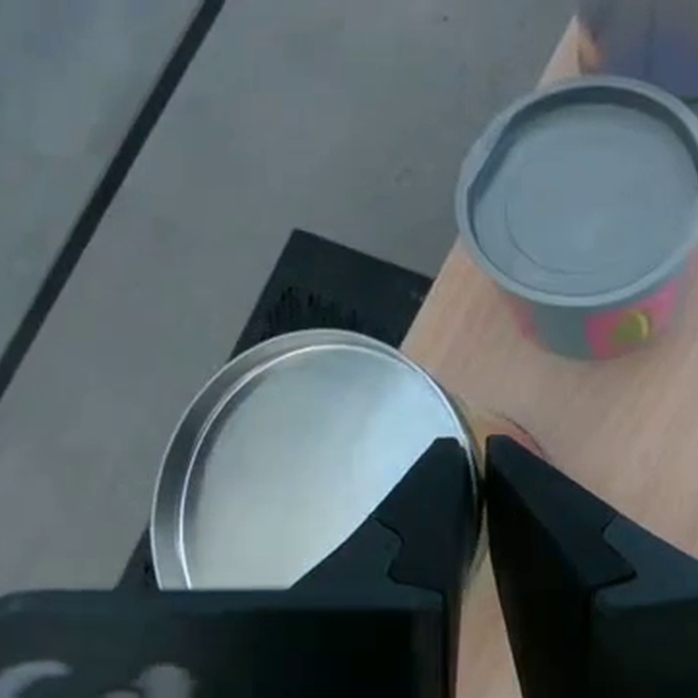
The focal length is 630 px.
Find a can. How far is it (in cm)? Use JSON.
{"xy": [586, 192], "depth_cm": 15.7}
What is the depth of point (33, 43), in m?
1.766
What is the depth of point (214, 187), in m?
1.441
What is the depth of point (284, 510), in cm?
12.5
